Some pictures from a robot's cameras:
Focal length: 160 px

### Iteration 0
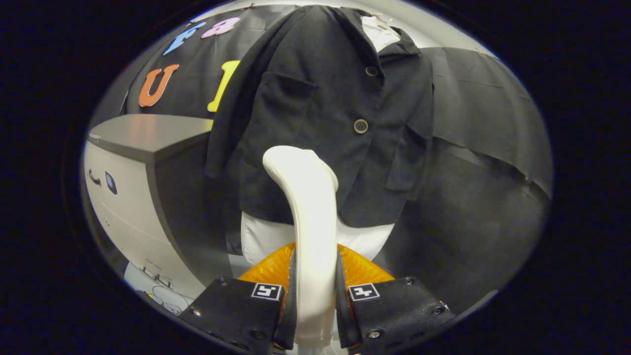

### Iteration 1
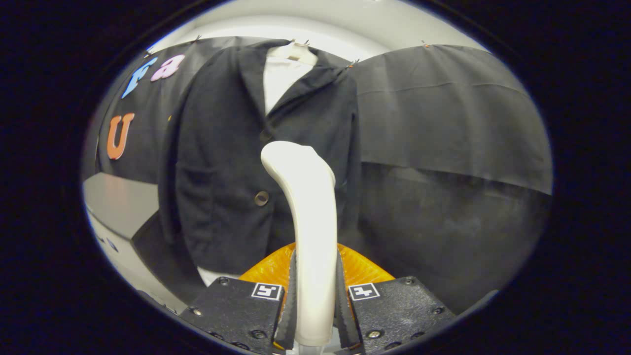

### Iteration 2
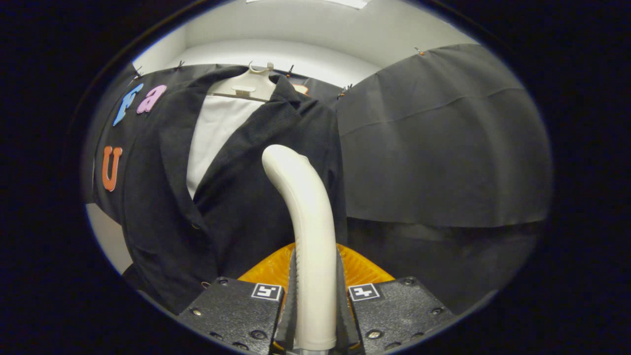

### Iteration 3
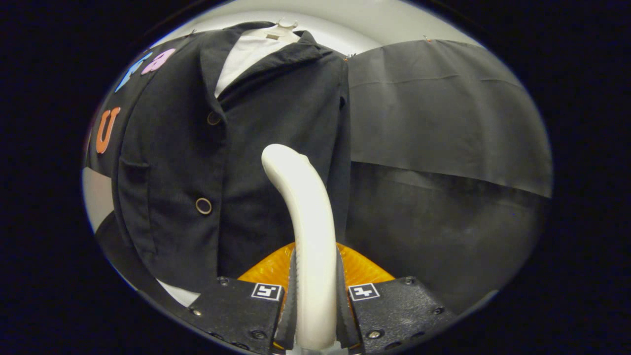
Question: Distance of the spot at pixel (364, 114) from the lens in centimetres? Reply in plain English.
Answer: Somewhere near 53.7 centimetres.

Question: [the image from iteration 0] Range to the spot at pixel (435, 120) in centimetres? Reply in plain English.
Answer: 47.4 centimetres, roughly.

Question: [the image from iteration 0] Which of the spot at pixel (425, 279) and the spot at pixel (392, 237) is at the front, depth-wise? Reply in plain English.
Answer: The spot at pixel (425, 279) sits closer.

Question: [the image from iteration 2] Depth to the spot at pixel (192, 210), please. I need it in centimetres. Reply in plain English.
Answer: Its depth is about 16.1 centimetres.

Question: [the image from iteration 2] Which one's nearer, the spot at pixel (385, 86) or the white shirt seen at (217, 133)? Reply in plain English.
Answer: The white shirt seen at (217, 133), it seems.

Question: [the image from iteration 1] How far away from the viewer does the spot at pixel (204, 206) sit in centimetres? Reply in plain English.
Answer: It's roughly 22.1 centimetres from the lens.

